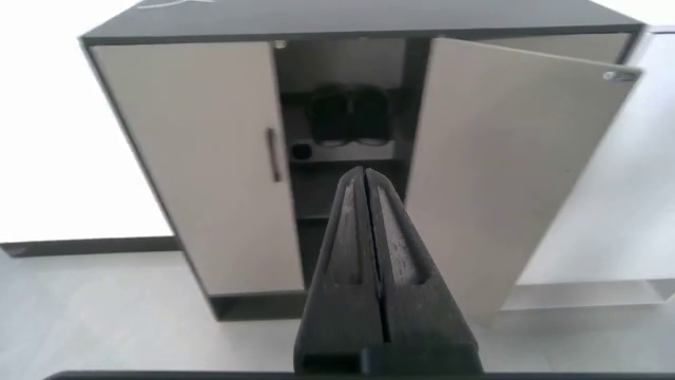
does pixel 58,293 exceed 2 metres in distance from the camera
Yes or no?
Answer:
no
Which is closer to the camera if you compare pixel 572,148 and the dark slippers?
Answer:
pixel 572,148
What is the distance between the camera and pixel 255,231?
Answer:
0.782 metres
